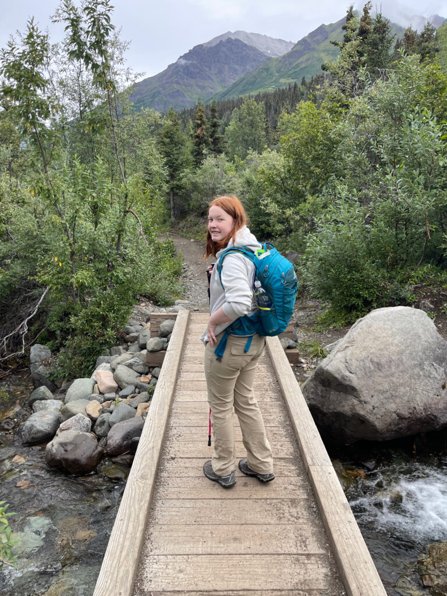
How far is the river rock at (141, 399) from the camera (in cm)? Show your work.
Opposite edges: (130, 405), (150, 394)
Actual span ≈ 36.3 cm
Span in pixels = √((150 - 130)² + (405 - 394)²) = 23 px
Focal length ≈ 400 px
Depth = focal length · actual span / span in pixels = 400 · 36.3 / 23 = 631.3 cm
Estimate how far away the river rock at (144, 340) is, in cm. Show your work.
Opposite edges: (147, 328), (141, 349)
Actual span ≈ 42.0 cm
Span in pixels = √((147 - 141)² + (349 - 328)²) = 22 px
Depth = focal length · actual span / span in pixels = 400 · 42.0 / 22 = 763.6 cm
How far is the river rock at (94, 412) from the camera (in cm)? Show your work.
Opposite edges: (99, 402), (88, 416)
Actual span ≈ 28.2 cm
Span in pixels = √((99 - 88)² + (416 - 402)²) = 18 px
Depth = focal length · actual span / span in pixels = 400 · 28.2 / 18 = 626.7 cm
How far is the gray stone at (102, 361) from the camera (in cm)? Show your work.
Opposite edges: (95, 363), (112, 357)
Actual span ≈ 35.7 cm
Span in pixels = √((112 - 95)² + (363 - 357)²) = 18 px
Depth = focal length · actual span / span in pixels = 400 · 35.7 / 18 = 793.3 cm
